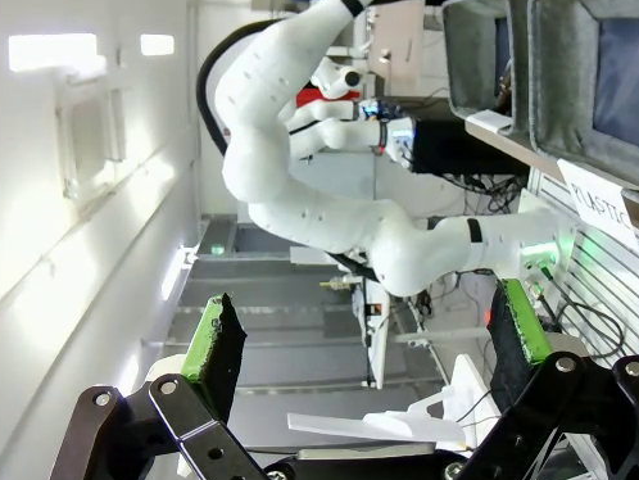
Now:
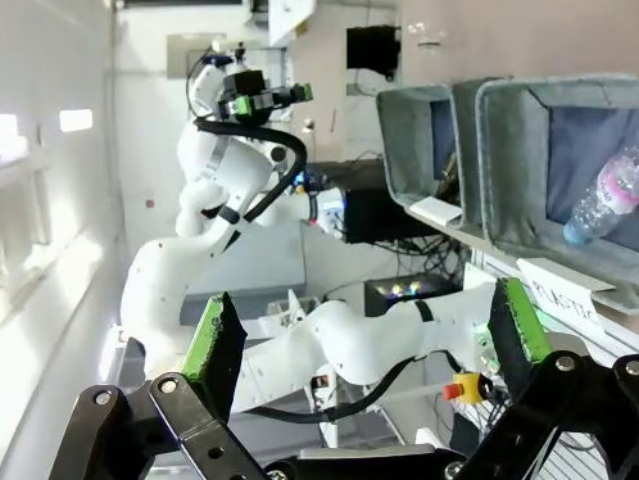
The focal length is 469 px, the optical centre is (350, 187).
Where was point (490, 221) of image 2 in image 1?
[537, 124]
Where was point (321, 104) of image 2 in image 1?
[399, 35]
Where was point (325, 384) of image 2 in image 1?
[378, 312]
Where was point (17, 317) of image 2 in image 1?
[83, 228]
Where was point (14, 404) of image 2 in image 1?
[71, 311]
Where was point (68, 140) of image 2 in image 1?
[149, 63]
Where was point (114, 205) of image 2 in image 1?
[191, 131]
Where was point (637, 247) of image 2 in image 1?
out of view
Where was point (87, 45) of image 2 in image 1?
out of view
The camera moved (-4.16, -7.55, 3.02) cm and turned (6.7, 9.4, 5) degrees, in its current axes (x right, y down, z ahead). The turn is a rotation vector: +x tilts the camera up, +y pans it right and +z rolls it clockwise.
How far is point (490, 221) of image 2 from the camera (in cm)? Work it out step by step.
In image 1: (537, 124)
Lens distortion: too large to triangulate
Depth by eye: about 61.1 cm
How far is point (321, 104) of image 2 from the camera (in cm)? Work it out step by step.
In image 1: (399, 35)
Lens distortion: too large to triangulate
Depth by eye: about 218.9 cm
